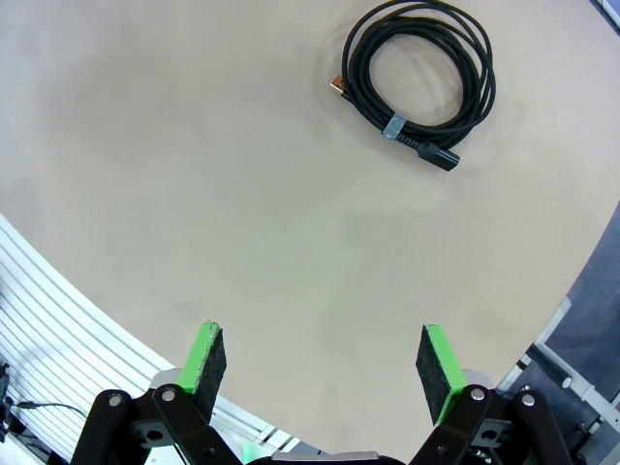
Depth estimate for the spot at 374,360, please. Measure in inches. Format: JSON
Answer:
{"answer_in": 12.3}
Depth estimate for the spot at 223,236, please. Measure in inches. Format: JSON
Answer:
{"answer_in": 11.4}
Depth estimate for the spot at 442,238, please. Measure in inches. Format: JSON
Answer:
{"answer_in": 11.5}
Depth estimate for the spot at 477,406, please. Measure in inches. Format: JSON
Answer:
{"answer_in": 3.3}
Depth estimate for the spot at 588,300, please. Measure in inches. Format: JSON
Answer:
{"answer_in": 49.3}
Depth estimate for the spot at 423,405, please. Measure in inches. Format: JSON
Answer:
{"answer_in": 12.8}
